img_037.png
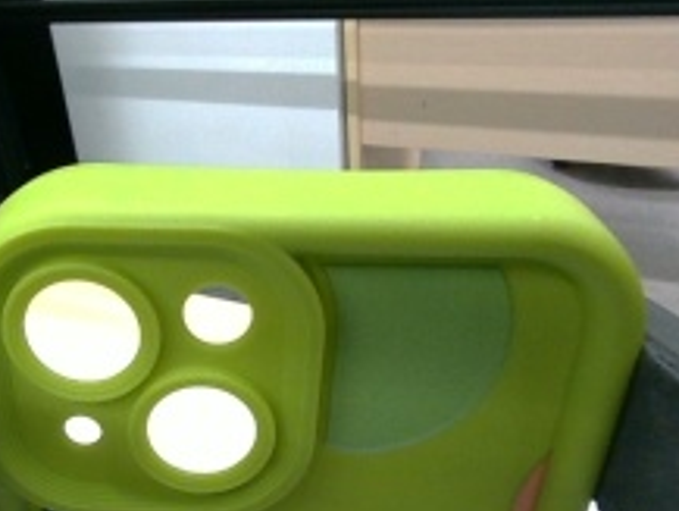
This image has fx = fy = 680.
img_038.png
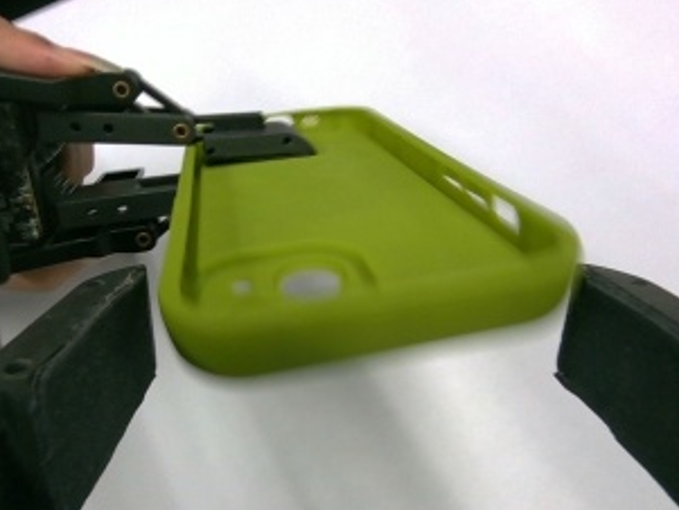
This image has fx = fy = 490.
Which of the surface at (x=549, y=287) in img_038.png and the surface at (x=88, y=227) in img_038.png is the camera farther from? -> The surface at (x=88, y=227) in img_038.png.
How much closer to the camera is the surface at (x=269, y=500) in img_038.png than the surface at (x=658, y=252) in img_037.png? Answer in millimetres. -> 1505 mm.
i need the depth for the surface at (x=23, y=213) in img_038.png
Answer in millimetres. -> 156 mm.
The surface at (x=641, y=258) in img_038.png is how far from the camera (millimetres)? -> 251 mm.
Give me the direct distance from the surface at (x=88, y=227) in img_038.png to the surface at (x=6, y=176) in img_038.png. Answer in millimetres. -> 30 mm.
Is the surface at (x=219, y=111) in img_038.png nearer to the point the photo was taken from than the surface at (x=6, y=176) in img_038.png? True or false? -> False.
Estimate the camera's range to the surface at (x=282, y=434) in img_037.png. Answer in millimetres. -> 79 mm.
